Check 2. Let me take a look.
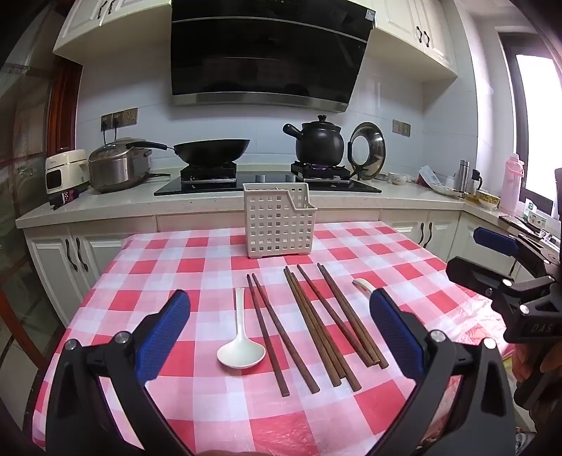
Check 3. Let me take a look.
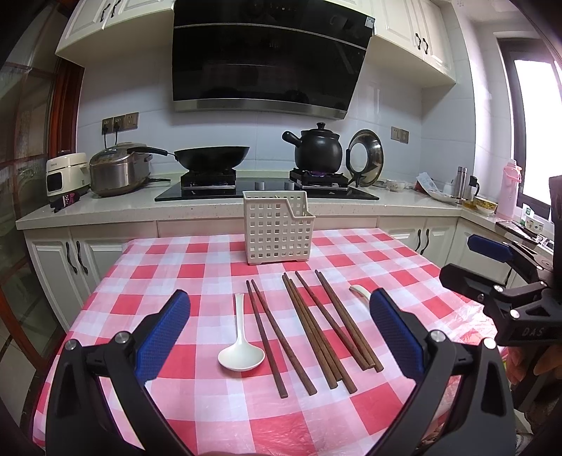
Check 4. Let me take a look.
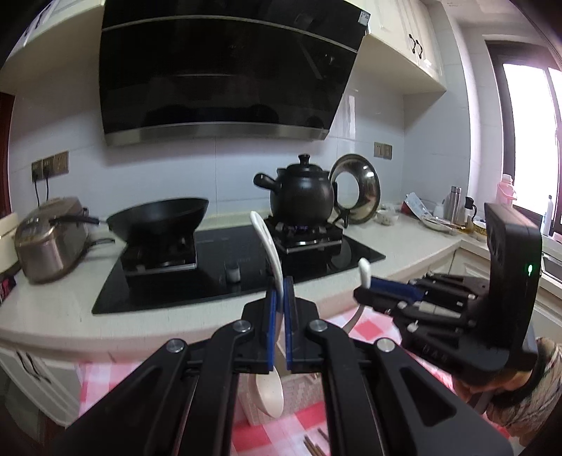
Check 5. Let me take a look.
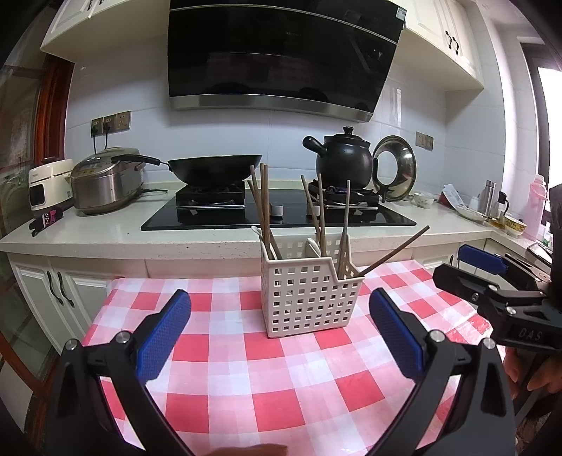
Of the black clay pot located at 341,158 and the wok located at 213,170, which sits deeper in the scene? black clay pot
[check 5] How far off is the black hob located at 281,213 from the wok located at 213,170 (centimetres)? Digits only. 22.0
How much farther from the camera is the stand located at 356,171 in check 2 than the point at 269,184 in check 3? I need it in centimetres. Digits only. 16.6
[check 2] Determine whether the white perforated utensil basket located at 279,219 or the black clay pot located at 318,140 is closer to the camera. white perforated utensil basket
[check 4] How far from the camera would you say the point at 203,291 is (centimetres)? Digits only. 44.3
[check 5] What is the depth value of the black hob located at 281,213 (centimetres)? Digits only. 55.0
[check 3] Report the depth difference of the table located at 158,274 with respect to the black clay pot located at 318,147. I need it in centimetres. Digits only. -42.0
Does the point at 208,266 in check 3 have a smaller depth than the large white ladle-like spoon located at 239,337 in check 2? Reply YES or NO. NO
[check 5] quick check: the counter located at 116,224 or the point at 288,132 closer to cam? counter located at 116,224
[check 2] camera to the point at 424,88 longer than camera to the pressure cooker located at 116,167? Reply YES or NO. YES
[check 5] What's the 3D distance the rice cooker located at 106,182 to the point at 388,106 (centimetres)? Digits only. 136.2
